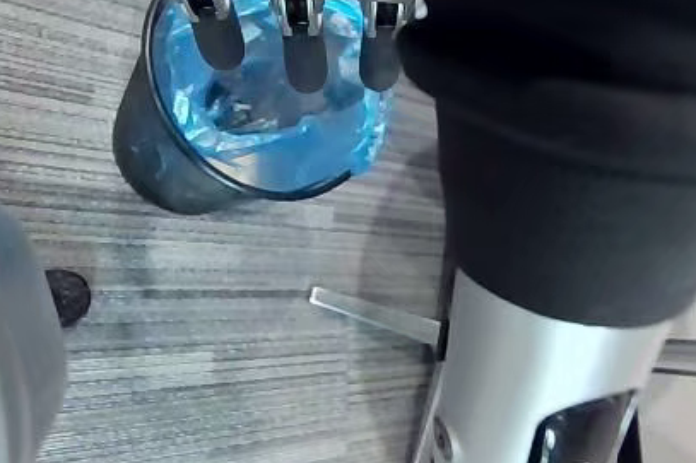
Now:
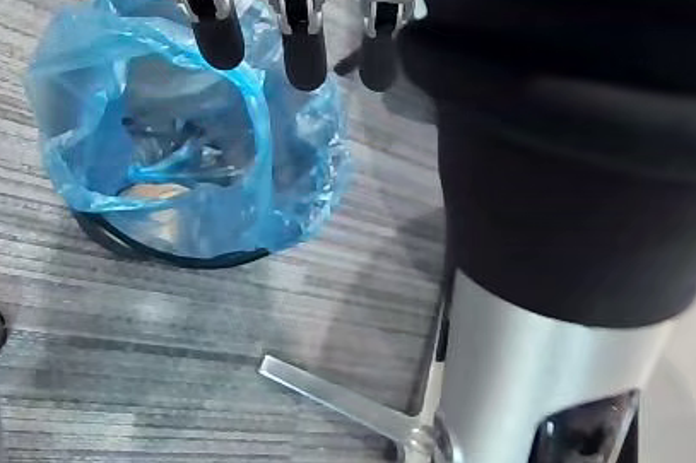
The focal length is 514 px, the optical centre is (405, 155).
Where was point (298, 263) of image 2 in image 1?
[327, 204]
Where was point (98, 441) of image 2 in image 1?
[185, 378]
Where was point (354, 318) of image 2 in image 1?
[381, 247]
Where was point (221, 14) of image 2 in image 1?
on the gripper
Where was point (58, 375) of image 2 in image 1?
[141, 325]
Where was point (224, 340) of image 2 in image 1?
[276, 278]
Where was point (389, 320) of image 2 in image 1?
[410, 247]
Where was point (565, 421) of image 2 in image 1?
on the gripper
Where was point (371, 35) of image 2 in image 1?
on the gripper
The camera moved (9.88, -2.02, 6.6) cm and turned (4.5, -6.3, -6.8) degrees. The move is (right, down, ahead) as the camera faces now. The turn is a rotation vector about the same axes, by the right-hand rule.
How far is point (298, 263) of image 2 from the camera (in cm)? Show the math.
Match in image 1: (327, 204)
Lens distortion: small
Without the rotation = (327, 204) rotated by (-4.5, 6.3, 6.8) degrees = (376, 238)
Disparity in x = 376 - 298 = 78 px
Pixels from centre = 376 - 405 = -29 px
Depth = (focal length * move right - pixels from centre * move ahead) / disparity = (514 * 9.88 - (-29) * 6.6) / 78 = (5078.32 - (-191.4)) / 78 = 5269.72 / 78 = 67.6 cm
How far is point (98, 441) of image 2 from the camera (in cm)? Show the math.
Match in image 1: (185, 378)
Lens distortion: small
Without the rotation = (185, 378) rotated by (-4.5, 6.3, 6.8) degrees = (216, 392)
Disparity in x = 216 - 98 = 118 px
Pixels from centre = 216 - 405 = -189 px
Depth = (focal length * move right - pixels from centre * move ahead) / disparity = (514 * 9.88 - (-189) * 6.6) / 118 = (5078.32 - (-1247.4)) / 118 = 6325.72 / 118 = 53.6 cm
